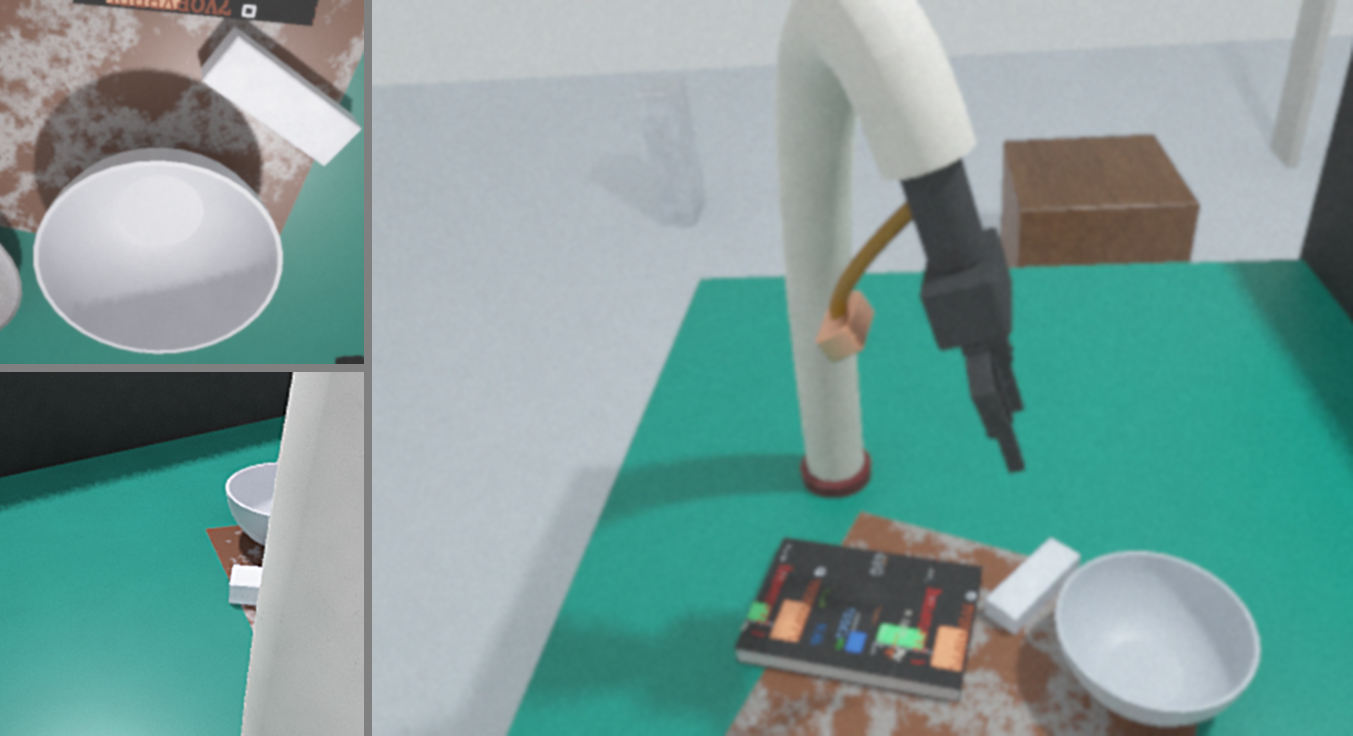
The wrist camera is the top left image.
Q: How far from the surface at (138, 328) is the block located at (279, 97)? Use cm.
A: 22cm
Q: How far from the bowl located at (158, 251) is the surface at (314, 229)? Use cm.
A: 13cm
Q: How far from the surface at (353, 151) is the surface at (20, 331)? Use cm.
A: 35cm
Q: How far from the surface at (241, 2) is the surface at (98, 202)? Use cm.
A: 19cm
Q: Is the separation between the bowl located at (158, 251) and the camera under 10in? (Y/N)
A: N
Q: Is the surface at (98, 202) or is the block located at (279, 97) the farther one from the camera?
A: the surface at (98, 202)
